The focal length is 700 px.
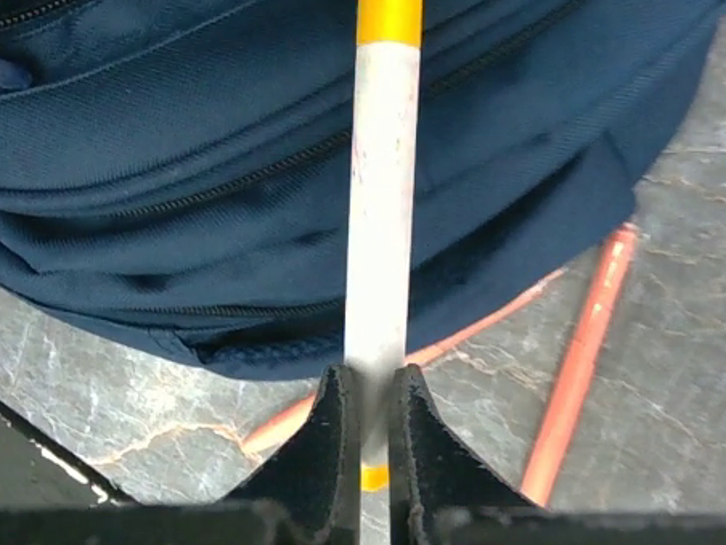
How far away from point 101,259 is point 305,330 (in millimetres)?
67

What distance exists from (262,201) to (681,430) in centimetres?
19.1

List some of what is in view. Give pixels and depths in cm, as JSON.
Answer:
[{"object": "pen", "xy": [384, 153], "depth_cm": 13.7}]

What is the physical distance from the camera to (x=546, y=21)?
0.504 feet

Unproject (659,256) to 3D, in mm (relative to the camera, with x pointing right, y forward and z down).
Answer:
(112, 258, -6)

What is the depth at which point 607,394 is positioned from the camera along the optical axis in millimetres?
264

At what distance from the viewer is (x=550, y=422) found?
26.5 centimetres

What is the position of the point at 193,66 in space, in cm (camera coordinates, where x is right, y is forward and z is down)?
(-3.8, 16.0, -4.6)

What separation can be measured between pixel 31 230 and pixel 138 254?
0.104ft

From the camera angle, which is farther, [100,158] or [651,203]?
[651,203]

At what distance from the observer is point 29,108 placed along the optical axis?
16.5 centimetres

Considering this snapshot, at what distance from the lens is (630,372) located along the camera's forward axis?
0.860 ft

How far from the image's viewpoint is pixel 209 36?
0.16 m

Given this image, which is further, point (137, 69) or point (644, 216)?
point (644, 216)

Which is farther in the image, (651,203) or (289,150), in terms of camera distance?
(651,203)

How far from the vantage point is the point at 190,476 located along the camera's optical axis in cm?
29.0

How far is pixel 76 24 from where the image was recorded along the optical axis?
16.4 cm
